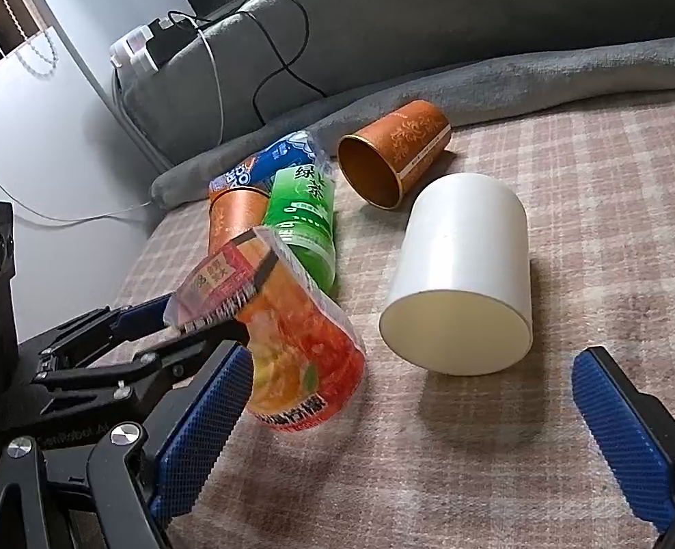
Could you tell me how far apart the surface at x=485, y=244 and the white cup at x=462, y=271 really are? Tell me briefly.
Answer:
approx 22mm
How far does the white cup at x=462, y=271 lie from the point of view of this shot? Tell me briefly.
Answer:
174mm from the camera.
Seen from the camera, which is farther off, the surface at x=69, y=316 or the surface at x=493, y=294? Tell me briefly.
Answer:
The surface at x=69, y=316 is further away.
